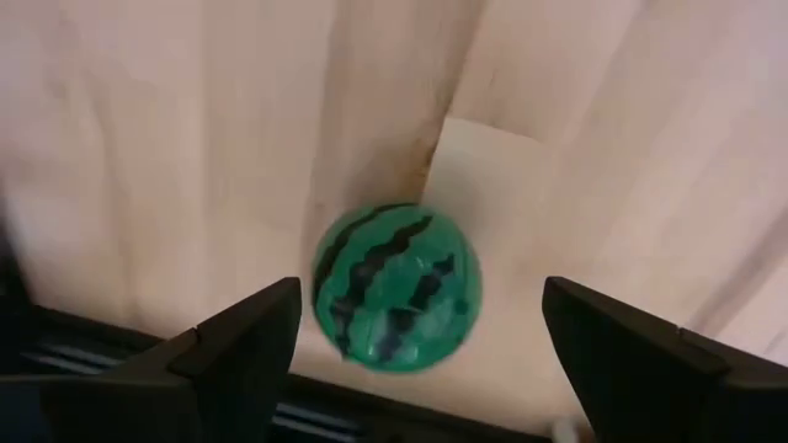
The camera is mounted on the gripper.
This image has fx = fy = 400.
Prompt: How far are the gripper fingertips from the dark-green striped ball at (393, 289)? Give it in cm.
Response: 1.2 cm

